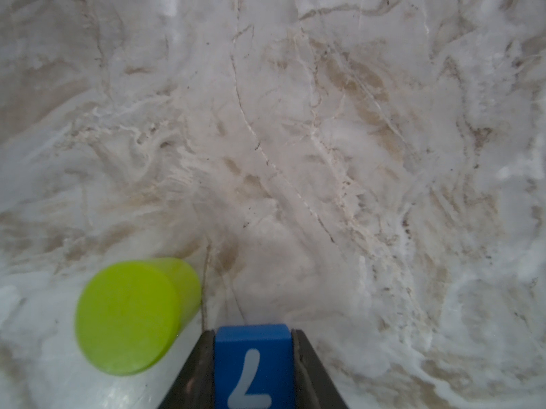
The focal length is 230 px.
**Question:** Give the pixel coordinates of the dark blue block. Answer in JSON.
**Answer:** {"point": [254, 368]}

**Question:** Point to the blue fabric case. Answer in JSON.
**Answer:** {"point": null}

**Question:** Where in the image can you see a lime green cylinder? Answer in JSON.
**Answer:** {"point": [135, 315]}

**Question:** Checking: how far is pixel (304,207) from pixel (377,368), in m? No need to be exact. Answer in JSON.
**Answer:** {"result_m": 0.07}

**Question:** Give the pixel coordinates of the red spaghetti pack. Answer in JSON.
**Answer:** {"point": null}

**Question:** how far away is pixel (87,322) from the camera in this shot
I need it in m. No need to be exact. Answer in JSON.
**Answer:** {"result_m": 0.06}

